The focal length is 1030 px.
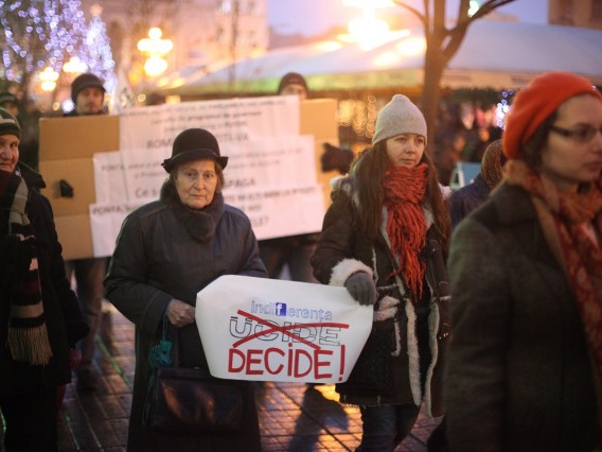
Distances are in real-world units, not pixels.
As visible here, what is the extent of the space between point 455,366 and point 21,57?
16.1m

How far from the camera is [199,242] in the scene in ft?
15.7

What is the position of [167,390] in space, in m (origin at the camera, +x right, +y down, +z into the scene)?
(-0.57, 0.71, 4.44)

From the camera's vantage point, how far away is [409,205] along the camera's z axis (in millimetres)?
4759

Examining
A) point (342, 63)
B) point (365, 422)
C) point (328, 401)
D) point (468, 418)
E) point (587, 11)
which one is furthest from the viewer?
point (342, 63)

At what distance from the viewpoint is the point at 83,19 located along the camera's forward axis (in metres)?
22.3

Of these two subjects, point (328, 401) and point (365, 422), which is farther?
point (328, 401)

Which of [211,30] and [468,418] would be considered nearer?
[468,418]

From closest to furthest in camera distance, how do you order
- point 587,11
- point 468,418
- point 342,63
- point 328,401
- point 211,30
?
point 468,418 < point 328,401 < point 587,11 < point 342,63 < point 211,30

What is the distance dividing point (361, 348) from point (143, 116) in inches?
155

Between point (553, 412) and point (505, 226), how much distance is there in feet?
1.79

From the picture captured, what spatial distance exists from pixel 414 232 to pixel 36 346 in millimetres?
1753

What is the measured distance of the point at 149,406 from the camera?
4.51m

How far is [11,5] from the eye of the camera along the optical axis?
1742 centimetres

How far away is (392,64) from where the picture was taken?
14161 mm

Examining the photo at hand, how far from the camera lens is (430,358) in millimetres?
4721

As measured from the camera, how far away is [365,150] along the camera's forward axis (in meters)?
4.96

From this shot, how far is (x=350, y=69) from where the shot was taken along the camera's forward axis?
1510 cm

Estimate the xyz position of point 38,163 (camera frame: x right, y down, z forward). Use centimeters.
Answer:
(-198, -47, 776)

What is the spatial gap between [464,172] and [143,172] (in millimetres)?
3661

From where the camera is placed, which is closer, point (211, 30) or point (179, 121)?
point (179, 121)

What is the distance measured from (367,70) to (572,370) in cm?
1188

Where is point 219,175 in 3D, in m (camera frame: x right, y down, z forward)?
(-0.39, -0.24, 5.00)
